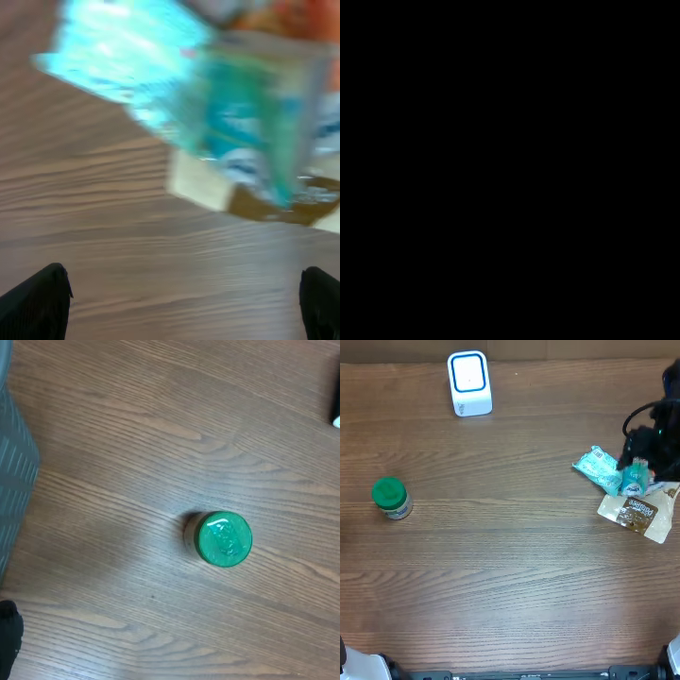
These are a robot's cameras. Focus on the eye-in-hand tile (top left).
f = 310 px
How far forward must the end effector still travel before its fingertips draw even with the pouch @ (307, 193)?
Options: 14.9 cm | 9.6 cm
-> 9.6 cm
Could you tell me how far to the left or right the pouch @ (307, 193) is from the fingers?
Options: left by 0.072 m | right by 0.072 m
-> right by 0.072 m
